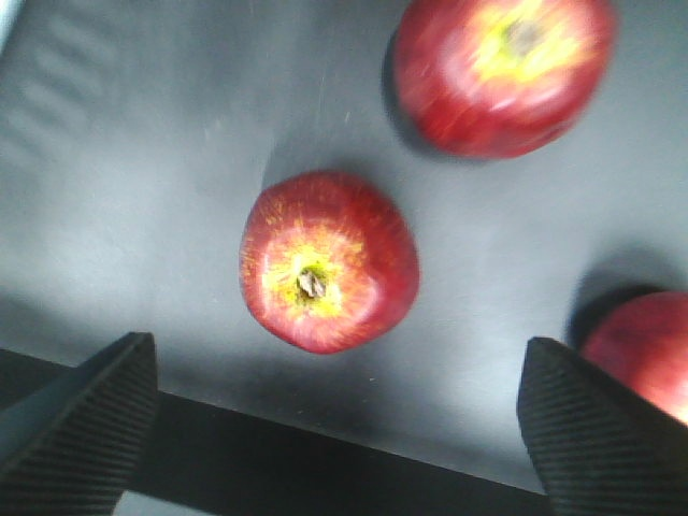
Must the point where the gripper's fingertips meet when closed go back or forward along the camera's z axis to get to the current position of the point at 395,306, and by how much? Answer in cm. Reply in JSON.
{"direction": "forward", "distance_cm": 6.6}

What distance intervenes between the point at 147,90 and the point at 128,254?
0.080 metres

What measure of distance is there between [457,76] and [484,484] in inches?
8.08

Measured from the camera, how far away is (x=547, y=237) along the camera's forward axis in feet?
0.801

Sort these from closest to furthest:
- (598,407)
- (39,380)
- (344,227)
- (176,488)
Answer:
(598,407), (344,227), (176,488), (39,380)

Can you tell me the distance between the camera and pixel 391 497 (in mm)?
249

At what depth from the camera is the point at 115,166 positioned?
25.8cm

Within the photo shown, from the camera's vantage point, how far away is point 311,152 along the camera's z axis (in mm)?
247

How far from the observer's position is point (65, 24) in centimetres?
24.6

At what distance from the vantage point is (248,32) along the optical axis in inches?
9.43

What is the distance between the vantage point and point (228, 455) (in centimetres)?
24.9

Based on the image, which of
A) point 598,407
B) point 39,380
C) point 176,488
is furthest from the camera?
point 39,380

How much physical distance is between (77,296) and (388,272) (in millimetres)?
178

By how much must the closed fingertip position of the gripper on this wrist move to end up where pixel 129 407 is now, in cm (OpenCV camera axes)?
(-4.1, 0.2, -1.8)

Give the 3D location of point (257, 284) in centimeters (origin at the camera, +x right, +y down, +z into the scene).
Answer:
(-3.1, 1.6, 18.9)

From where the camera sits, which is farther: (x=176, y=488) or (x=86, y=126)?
(x=86, y=126)

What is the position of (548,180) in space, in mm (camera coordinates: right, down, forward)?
(91, -27, 239)

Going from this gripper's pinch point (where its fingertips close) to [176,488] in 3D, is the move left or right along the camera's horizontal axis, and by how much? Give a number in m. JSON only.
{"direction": "left", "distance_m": 0.070}

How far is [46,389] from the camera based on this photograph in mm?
89

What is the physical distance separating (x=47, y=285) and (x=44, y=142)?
73mm

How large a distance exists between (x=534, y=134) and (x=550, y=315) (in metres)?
0.109

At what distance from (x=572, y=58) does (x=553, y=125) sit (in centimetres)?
2.1

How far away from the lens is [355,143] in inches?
9.63

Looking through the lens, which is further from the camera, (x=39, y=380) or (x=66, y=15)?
(x=39, y=380)

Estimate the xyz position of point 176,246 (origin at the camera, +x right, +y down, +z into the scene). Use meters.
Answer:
(-0.083, 0.004, 0.263)

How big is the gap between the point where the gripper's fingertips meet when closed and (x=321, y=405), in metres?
0.164

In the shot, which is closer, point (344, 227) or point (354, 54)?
point (344, 227)
